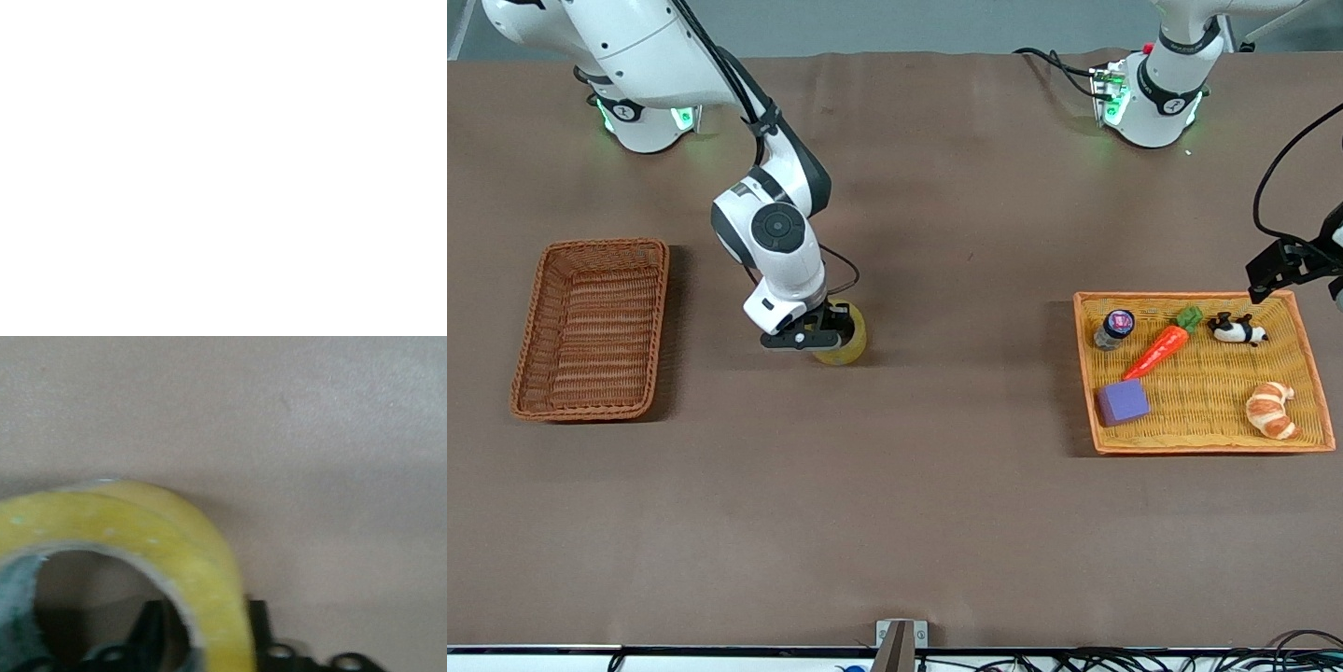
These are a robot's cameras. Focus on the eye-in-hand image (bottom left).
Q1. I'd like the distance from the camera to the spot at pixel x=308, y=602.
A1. I'd estimate 16.5 cm.

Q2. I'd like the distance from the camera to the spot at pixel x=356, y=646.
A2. I'd estimate 16.8 cm.

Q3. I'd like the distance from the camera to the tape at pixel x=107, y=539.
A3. I'd estimate 11.5 cm.

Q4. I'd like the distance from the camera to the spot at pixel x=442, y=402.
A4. I'd estimate 15.3 cm.

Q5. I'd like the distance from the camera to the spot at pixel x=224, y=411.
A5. I'd estimate 15.5 cm.

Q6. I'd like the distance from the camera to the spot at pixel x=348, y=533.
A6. I'd estimate 16.1 cm.

